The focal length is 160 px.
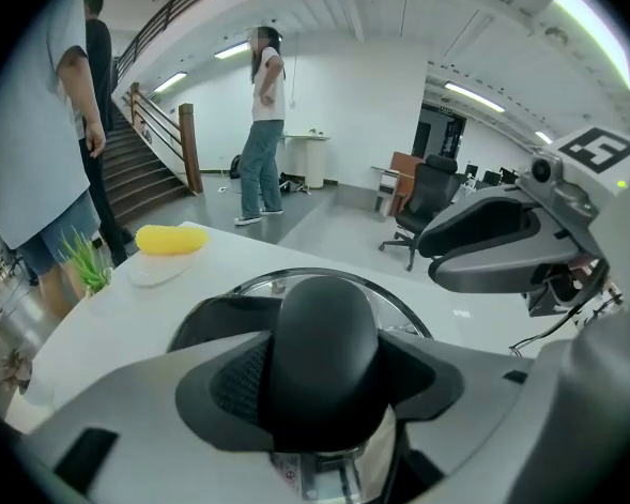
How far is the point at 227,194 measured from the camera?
81.45 inches

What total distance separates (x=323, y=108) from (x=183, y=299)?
9.614ft

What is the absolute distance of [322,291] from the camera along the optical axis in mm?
111

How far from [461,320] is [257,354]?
1600 mm

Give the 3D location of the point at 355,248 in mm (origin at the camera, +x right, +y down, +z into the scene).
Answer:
(422, -33, 1645)

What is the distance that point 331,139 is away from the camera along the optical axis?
224.4cm

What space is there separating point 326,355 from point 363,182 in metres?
2.788

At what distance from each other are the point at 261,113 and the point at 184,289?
4.387ft

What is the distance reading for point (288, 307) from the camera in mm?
107

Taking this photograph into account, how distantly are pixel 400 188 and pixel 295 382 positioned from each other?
8.085ft

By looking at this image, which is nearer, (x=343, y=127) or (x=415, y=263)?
(x=415, y=263)

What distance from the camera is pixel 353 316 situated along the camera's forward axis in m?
0.100

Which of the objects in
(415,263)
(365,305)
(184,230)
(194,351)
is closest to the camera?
(194,351)

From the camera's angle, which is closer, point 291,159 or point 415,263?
point 415,263

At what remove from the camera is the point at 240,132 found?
8.397ft

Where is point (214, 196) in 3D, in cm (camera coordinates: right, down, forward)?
(-140.6, -77.1, 200.0)

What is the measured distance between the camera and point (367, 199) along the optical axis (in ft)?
8.042

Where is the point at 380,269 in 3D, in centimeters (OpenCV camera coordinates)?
(60.7, 16.1, 143.3)

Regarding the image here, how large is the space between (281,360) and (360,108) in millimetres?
2897

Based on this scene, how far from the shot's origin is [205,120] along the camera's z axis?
2528 millimetres

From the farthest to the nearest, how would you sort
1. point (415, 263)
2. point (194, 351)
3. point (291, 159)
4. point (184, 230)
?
point (291, 159) > point (415, 263) > point (184, 230) > point (194, 351)

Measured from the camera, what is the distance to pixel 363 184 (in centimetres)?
249.1

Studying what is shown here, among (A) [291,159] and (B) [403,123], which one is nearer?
(B) [403,123]
